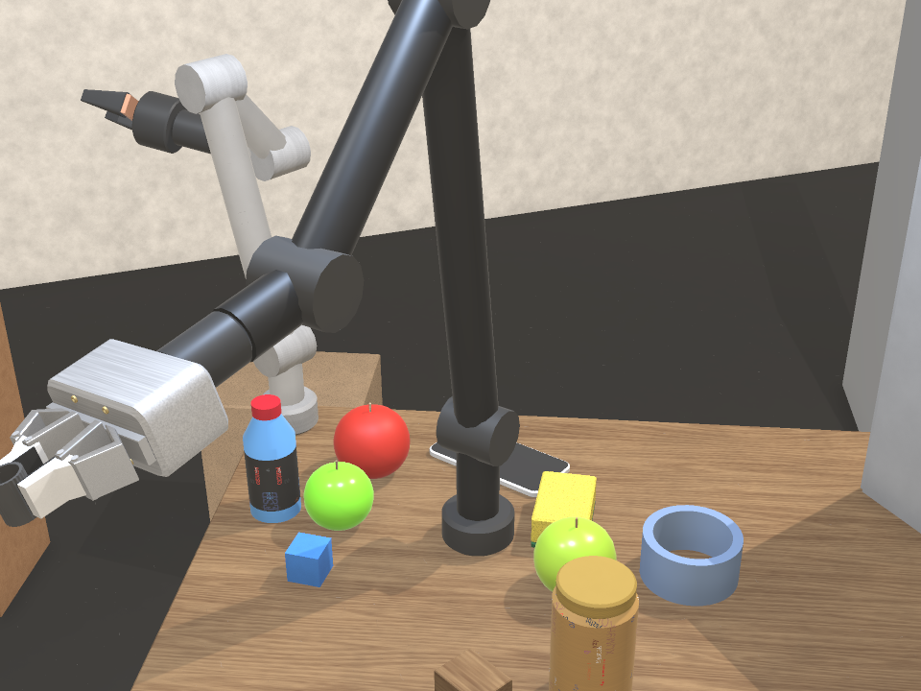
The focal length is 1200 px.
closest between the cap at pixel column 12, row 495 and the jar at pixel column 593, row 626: The cap.
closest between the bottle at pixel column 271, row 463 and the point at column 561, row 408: The bottle at pixel column 271, row 463.
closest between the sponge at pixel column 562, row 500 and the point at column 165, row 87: The sponge at pixel column 562, row 500.
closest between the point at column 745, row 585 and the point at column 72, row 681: The point at column 745, row 585.
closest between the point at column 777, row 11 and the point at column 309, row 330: The point at column 309, row 330.
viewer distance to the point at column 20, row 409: 2.59 m.
